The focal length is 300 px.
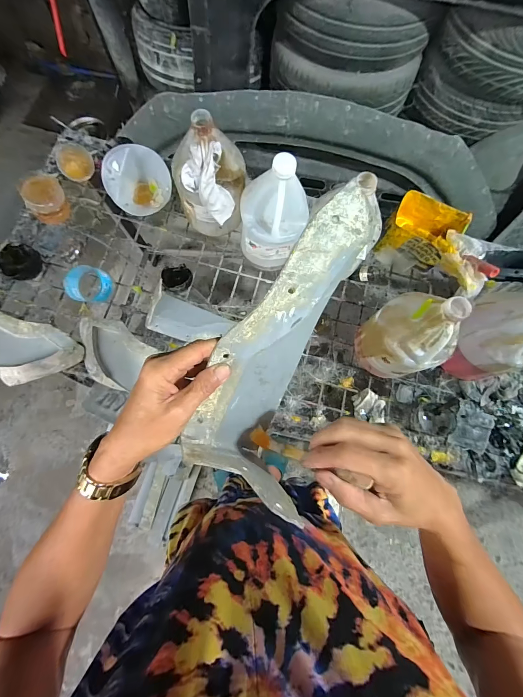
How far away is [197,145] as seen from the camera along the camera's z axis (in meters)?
0.548

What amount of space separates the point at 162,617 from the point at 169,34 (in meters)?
1.971

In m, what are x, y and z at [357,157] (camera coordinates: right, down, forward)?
(0.413, -0.821, 1.288)

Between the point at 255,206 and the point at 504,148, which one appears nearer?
the point at 255,206

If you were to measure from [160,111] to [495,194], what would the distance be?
5.044ft

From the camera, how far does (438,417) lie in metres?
0.712

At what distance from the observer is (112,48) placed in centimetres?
152.8

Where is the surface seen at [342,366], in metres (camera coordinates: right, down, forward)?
(0.205, 0.046, 0.755)

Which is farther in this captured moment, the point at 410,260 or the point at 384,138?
the point at 384,138

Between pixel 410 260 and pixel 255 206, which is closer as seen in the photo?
pixel 255 206

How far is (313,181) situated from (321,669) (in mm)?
1615

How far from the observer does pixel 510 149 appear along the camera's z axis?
4.389 ft

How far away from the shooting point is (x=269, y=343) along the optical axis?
0.931 ft

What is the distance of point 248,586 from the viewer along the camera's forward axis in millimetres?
305

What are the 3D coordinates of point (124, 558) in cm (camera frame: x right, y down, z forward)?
(-62.5, 95.8, 136.7)

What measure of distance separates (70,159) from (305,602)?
979 millimetres

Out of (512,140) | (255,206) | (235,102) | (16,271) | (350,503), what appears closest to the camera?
(350,503)

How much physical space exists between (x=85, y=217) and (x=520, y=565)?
220.6 cm

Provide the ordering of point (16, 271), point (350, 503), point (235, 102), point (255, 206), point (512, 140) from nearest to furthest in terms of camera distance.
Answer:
point (350, 503)
point (255, 206)
point (16, 271)
point (235, 102)
point (512, 140)

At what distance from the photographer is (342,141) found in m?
1.214

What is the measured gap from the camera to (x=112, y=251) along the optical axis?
0.779 metres

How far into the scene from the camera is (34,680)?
240mm

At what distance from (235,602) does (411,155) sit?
150.9 cm
